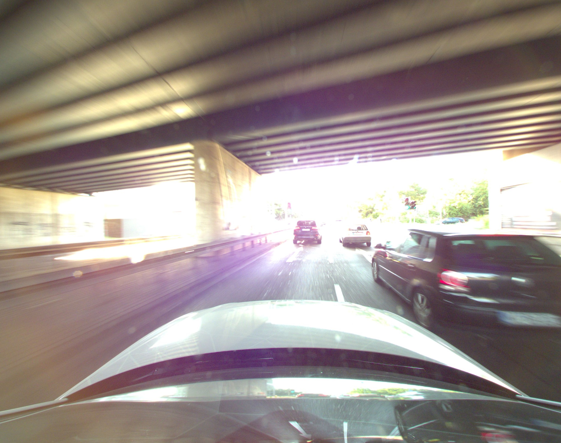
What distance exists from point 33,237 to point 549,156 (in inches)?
1365

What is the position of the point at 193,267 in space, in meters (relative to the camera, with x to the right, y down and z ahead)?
(-2.79, 1.44, 6.46)

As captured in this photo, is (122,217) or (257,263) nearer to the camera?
(257,263)

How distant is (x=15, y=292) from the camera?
7.79 ft

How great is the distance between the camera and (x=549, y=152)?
32.3ft

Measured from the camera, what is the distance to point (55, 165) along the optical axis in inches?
518

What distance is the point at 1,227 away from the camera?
52.2ft

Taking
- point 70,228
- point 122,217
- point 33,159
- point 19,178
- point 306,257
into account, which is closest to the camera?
point 306,257

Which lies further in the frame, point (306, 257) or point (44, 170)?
point (44, 170)

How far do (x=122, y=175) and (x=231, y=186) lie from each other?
10589 millimetres

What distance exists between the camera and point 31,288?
2.51m

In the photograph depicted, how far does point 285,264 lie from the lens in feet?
25.1

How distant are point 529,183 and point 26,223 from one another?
113ft

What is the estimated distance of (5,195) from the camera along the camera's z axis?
1616 centimetres

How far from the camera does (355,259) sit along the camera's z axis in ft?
27.3

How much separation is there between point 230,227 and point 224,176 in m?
2.31

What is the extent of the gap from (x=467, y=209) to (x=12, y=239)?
2856 inches

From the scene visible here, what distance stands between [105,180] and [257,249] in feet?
52.1

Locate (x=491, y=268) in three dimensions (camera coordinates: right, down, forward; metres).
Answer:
(2.22, 0.51, 2.25)

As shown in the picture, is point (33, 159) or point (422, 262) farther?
point (33, 159)

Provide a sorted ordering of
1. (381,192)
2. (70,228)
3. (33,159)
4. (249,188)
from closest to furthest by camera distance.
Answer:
(249,188), (33,159), (70,228), (381,192)

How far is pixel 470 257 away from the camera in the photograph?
2.40m

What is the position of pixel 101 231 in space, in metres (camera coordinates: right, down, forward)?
(-20.22, 1.21, 23.21)
